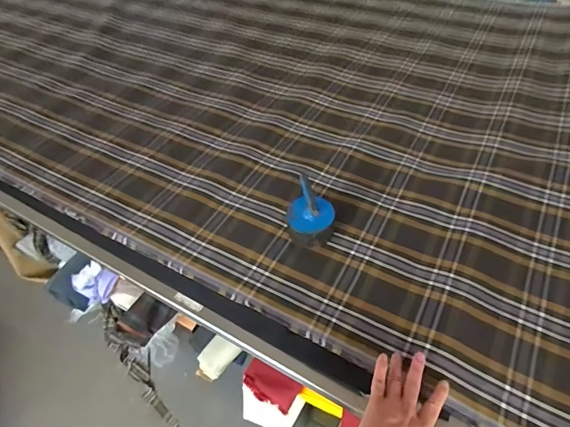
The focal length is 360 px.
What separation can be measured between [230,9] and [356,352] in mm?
1303

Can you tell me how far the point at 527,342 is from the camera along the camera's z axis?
51.8 cm

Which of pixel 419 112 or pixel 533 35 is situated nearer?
pixel 419 112

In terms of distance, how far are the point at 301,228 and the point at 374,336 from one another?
22.0cm

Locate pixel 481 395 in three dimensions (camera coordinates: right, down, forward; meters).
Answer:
(0.277, 0.256, 0.487)

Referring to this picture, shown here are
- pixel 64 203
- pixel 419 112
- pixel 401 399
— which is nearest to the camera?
pixel 401 399

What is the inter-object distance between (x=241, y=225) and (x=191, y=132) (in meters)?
0.337

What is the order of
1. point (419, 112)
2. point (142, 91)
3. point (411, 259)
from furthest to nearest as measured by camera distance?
point (142, 91)
point (419, 112)
point (411, 259)

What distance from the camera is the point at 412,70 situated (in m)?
1.011

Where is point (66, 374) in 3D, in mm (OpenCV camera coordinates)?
(-835, 621, 1448)

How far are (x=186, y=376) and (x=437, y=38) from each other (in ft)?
4.683

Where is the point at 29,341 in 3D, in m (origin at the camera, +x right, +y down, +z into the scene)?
(-1.000, 0.504, 1.487)

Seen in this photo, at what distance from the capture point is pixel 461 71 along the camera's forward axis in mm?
990

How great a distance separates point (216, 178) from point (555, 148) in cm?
74.6

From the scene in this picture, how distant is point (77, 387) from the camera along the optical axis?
143.4 centimetres

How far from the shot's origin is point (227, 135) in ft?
2.979

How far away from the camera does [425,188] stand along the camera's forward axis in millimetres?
725

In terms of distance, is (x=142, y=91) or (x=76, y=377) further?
(x=76, y=377)

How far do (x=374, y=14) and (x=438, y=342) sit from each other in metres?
1.168

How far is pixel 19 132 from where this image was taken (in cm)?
100.7

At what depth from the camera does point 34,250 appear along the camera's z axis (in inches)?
58.17

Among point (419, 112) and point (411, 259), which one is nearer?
point (411, 259)

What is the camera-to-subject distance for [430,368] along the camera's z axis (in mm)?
515
